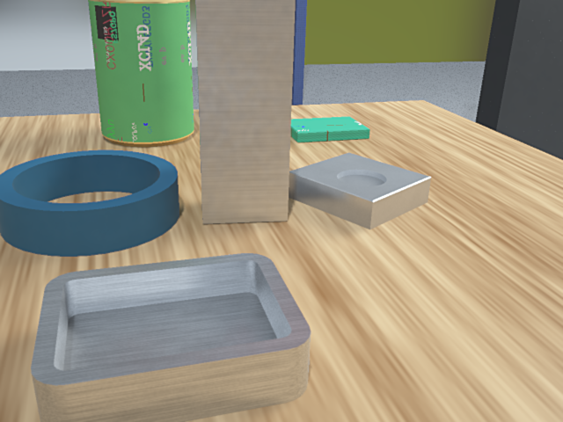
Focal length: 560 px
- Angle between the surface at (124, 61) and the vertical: 0°
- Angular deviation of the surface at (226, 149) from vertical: 0°
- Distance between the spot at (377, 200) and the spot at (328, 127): 0.179m
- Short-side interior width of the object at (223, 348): 0.054m
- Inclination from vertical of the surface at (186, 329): 90°
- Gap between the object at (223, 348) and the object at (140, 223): 0.054m
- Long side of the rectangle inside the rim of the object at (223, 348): 0.074m
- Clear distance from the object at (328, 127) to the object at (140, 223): 0.146m
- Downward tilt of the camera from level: 23°
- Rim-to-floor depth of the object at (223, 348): 0.015m
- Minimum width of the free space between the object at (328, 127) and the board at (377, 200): 0.081m
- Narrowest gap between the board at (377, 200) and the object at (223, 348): 0.093m
